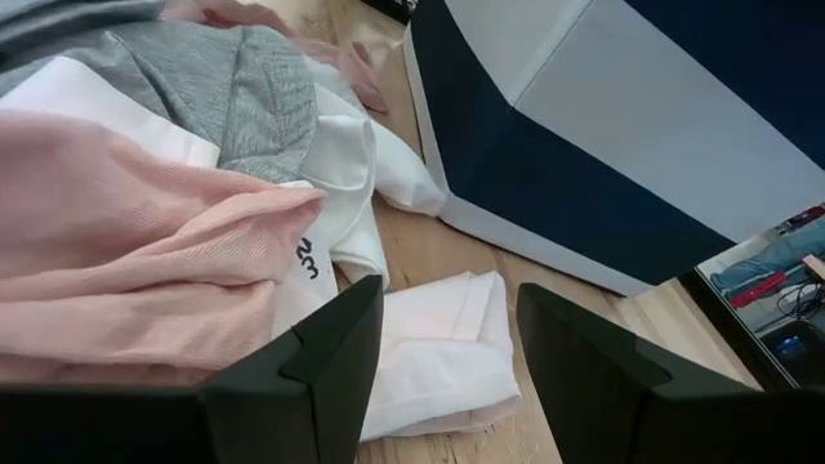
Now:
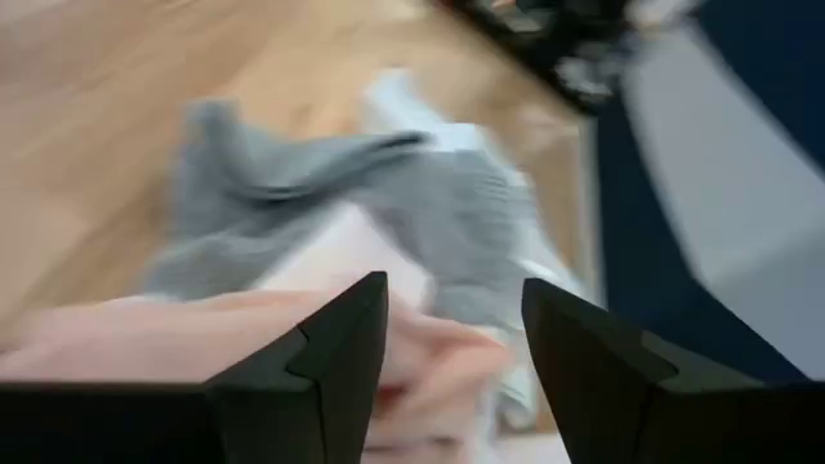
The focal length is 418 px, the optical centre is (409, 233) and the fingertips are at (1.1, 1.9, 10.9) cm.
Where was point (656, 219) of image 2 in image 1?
[472, 71]
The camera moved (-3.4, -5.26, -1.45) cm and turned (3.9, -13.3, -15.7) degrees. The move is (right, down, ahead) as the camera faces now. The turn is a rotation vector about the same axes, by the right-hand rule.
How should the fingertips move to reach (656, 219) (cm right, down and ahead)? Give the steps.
In image 1: (472, 71)
Lens distortion: small
With the camera's turn undone = (472, 71) rotated by (-3.9, 13.3, 15.7) degrees = (614, 129)
Shift in y = 129 - 219 = -90 px
Pixels from centre = 129 - 233 = -104 px
Depth = (focal length * move down - pixels from centre * move ahead) / shift = (418 * (-5.26) - (-104) * (-1.45)) / (-90) = (-2198.68 - 150.8) / (-90) = -2349.48 / (-90) = 26.1 cm
Right of the camera ~ 15.6 cm
Down from the camera ~ -0.9 cm
From the fingertips = (right, down, depth) - fingertips = (15.6, -0.9, 26.1) - (1.1, 1.9, 10.9) = (14.5, -2.8, 15.2) cm
If I closed now, would that point be between the fingertips? no
